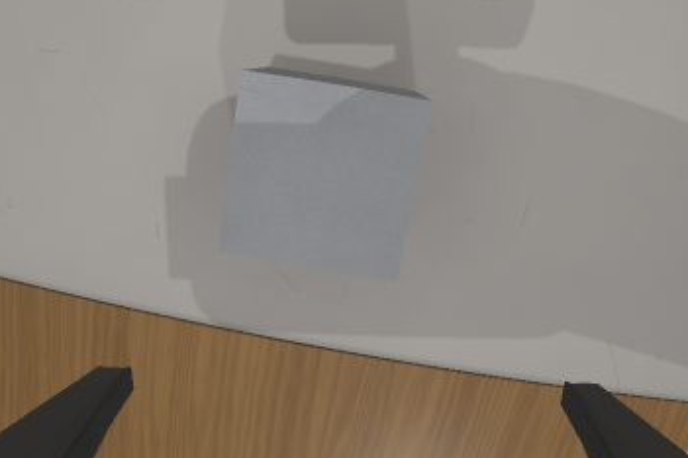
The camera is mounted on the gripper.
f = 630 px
What distance along the pointing axis separates the jaws from the spot at pixel x=516, y=316?
1. 0.04 metres 2. 0.11 metres 3. 0.03 metres 4. 0.07 metres
Answer: 4.
Compute the lateral displacement of the spot at pixel x=516, y=316 from the center of the fingertips.
1. left by 0.05 metres 2. right by 0.05 metres
Answer: 2.
What's the spacing between the jaw tips and the spot at pixel x=257, y=159?
1. 0.11 metres 2. 0.05 metres
Answer: 2.
